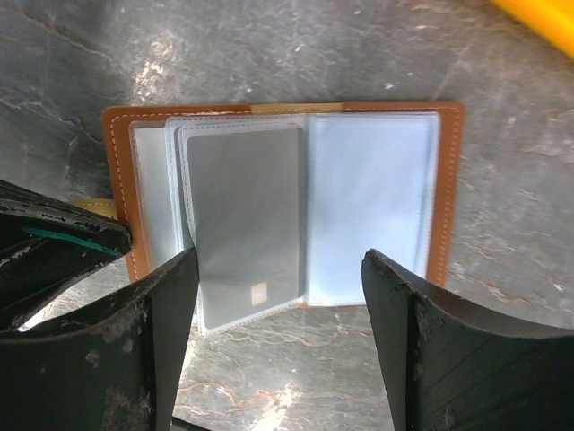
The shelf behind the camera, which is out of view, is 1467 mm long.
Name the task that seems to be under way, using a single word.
Folding
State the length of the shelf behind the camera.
1467 mm
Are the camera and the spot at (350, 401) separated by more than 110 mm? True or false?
true
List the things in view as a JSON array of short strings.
["open brown wallet-like holder with clear sleeves", "black gripper fingers", "black object at the left edge", "yellow-orange object in the top right corner", "grey mottled surface"]
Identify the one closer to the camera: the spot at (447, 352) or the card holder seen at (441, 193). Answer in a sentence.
Comparing how far the spot at (447, 352) and the card holder seen at (441, 193) are from the camera, the nearer is the spot at (447, 352).
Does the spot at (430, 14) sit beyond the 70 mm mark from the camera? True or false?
true
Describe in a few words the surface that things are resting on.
A grey, mottled stone-like surface
